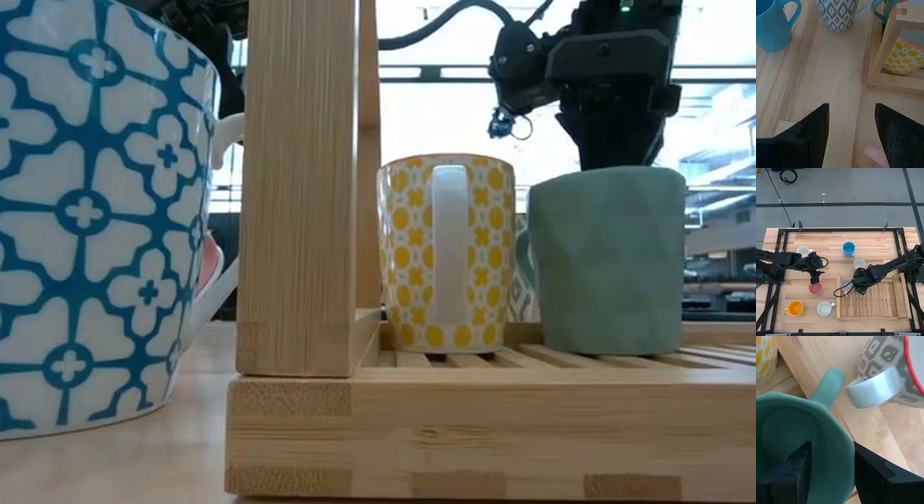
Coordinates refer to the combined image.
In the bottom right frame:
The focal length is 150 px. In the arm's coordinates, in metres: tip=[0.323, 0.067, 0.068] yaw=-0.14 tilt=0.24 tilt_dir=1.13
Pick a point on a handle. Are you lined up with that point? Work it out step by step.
Handle: at (825, 385)
Where the gripper would land: (821, 427)
Error right in the picture ≈ -0.006 m (measured in the arm's xy plane; from this camera angle, the point appears right of the landing spot)
Error up in the picture ≈ 0.043 m
Picture right, in the arm's axes = (cos(yaw), sin(yaw)) = (cos(-0.14), sin(-0.14)) = (0.990, -0.140)
Picture up, in the arm's axes = (-sin(yaw), cos(yaw)) = (0.140, 0.990)
Move = error right × picture right + error up × picture up = -0.006 × (0.990, -0.140) + 0.043 × (0.140, 0.990) = (0.000, 0.043) m
Goal = tip + move = (0.323, 0.067) + (0.000, 0.043) = (0.323, 0.110) m
Length of the move = √(0.000² + 0.043²) = 0.043 m
Lined up (within 0.02 m)? 0.043 ≥ 0.02, so no
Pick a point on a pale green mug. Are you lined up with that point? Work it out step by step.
Pale green mug: at (767, 433)
Where the gripper would land: (821, 427)
Error right in the picture ≈ -0.061 m
Error up in the picture ≈ -0.003 m
Picture right, in the arm's axes = (cos(yaw), sin(yaw)) = (cos(-0.14), sin(-0.14)) = (0.990, -0.140)
Picture up, in the arm's axes = (-sin(yaw), cos(yaw)) = (0.140, 0.990)
Move = error right × picture right + error up × picture up = -0.061 × (0.990, -0.140) + (-0.003) × (0.140, 0.990) = (-0.061, 0.006) m
Goal = tip + move = (0.323, 0.067) + (-0.061, 0.006) = (0.262, 0.073) m
Length of the move = √((-0.061)² + 0.006²) = 0.061 m
Lined up (within 0.02 m)? 0.061 ≥ 0.02, so no
